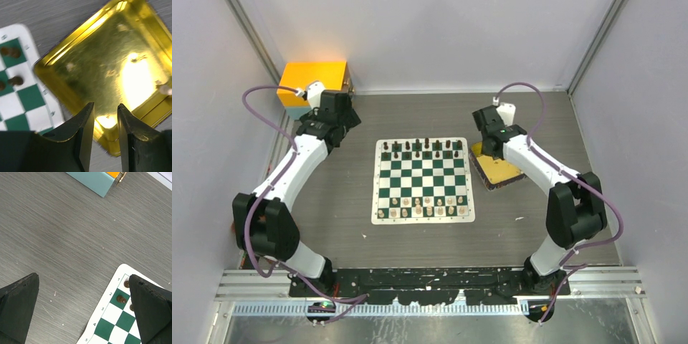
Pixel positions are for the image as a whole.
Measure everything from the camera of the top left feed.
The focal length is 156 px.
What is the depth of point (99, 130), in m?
0.260
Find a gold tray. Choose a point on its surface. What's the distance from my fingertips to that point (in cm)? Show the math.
Where the fingertips would meet: at (104, 106), depth ≈ 14.9 cm
Gold tray: at (101, 53), depth ≈ 24.6 cm
Ahead = object depth - fingertip depth = 24.6 - 14.9 = 9.7 cm
Right of the fingertips ≈ -0.7 cm
Down from the fingertips ≈ -7.2 cm
Total distance = sqrt(ahead^2 + right^2 + down^2) = sqrt(9.7^2 + (-0.7)^2 + (-7.2)^2) = 12.1 cm
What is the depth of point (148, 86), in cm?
26.0
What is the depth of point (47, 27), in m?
0.236
